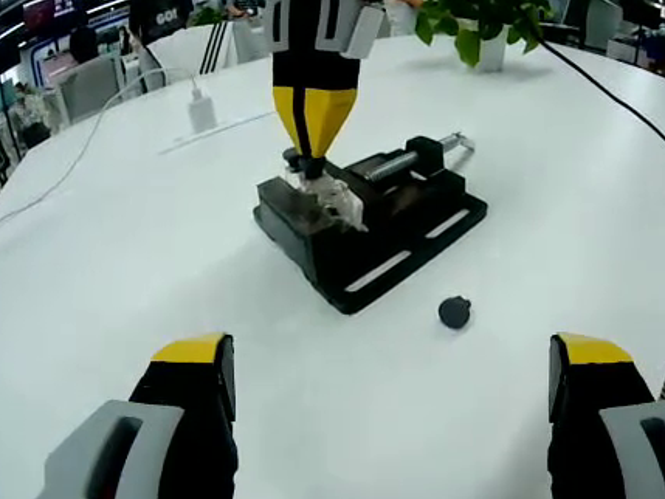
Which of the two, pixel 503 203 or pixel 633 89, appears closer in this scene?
pixel 503 203

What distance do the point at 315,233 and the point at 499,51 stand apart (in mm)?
712

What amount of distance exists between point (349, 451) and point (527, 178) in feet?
0.954

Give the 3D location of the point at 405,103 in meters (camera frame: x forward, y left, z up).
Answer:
(0.479, -0.113, 0.234)

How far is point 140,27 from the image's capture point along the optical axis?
5.127ft

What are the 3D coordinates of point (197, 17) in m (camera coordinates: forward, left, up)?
(2.352, 1.393, 2.087)

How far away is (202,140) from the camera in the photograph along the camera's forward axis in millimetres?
443

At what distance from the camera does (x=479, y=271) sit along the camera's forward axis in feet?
0.670

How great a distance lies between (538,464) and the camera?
108mm

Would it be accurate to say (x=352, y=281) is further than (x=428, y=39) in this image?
No

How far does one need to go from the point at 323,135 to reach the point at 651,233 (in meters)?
0.300

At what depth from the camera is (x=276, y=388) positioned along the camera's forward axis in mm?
164

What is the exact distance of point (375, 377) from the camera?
0.162m

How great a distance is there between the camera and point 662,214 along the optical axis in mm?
205

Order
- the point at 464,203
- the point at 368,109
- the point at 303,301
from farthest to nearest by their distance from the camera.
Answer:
1. the point at 368,109
2. the point at 464,203
3. the point at 303,301

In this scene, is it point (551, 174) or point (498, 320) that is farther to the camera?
point (551, 174)

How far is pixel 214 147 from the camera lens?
0.414m

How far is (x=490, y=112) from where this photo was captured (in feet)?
1.397

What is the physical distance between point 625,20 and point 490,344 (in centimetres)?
541.5

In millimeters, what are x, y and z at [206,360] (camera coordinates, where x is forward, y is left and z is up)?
(97, 41, -37)

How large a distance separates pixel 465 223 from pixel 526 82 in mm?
581

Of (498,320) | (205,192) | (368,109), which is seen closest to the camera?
(498,320)

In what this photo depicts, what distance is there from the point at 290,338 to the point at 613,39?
17.589 ft
